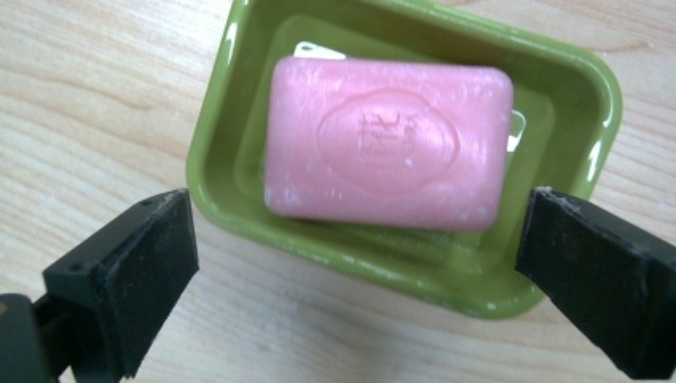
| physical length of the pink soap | 7.1 centimeters. |
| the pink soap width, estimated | 4.8 centimeters. |
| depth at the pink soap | 10.0 centimeters. |
